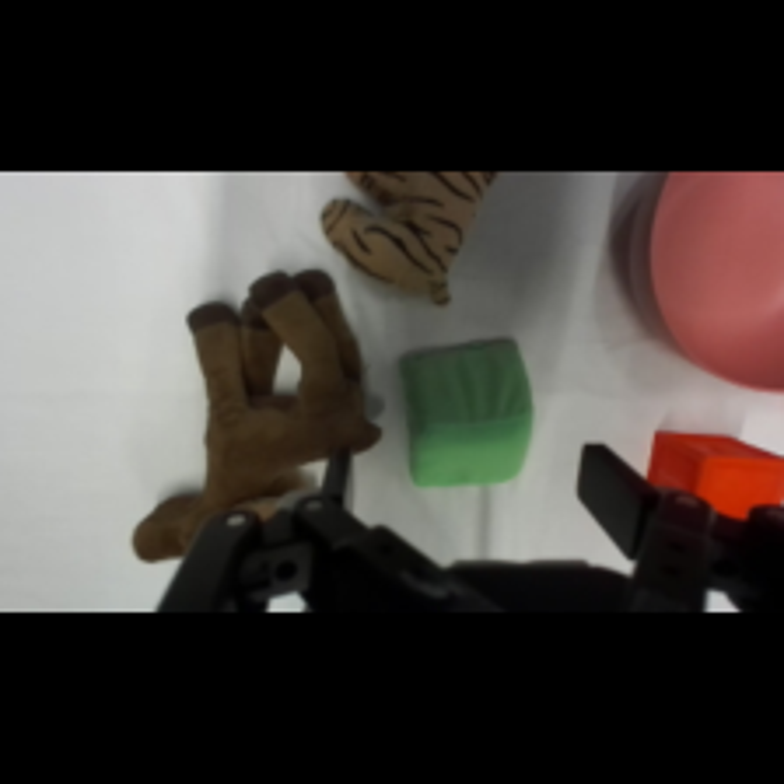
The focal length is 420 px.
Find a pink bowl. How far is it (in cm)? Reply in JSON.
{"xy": [726, 271], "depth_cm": 28.6}
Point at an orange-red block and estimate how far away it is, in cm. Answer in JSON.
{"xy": [722, 467], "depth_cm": 27.2}
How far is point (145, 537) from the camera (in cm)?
29.6
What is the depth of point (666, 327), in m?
0.24
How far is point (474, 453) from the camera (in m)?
0.29
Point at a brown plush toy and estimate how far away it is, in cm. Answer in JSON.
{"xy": [264, 411], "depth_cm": 26.9}
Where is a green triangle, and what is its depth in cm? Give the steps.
Location: (467, 414)
Edges: (461, 346), (476, 485)
Apparent span = √((476 - 461)² + (485 - 346)²) = 140 px
Physical span ≈ 9.9 cm
Depth = focal length × physical span / apparent span = 420 × 9.9 / 140 = 29.7 cm
